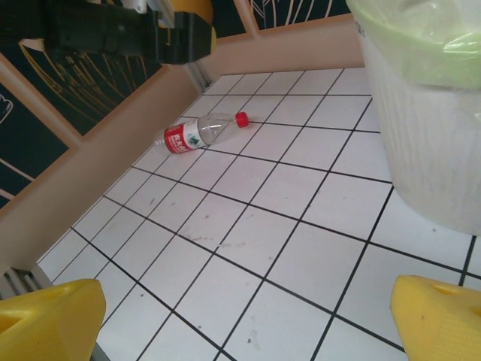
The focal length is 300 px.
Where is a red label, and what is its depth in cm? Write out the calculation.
Position in the image: (174, 138)
Opposite edges: (172, 127), (180, 153)
Apparent span = sqrt((180 - 172)**2 + (153 - 127)**2) = 27 px
True span ~ 6.0 cm
Distance from the camera = focal length * true span / apparent span = 300 * 6.0 / 27 = 66.7 cm
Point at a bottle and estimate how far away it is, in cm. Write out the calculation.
Position in the image: (209, 129)
Opposite edges: (197, 119), (206, 144)
Apparent span = sqrt((206 - 197)**2 + (144 - 119)**2) = 27 px
True span ~ 5.8 cm
Distance from the camera = focal length * true span / apparent span = 300 * 5.8 / 27 = 64.4 cm
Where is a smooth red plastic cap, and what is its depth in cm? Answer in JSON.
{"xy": [241, 116], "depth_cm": 61.7}
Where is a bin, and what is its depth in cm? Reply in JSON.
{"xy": [422, 44], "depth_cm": 19.5}
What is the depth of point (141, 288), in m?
0.472
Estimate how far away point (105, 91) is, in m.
0.760
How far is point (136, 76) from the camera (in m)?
0.814
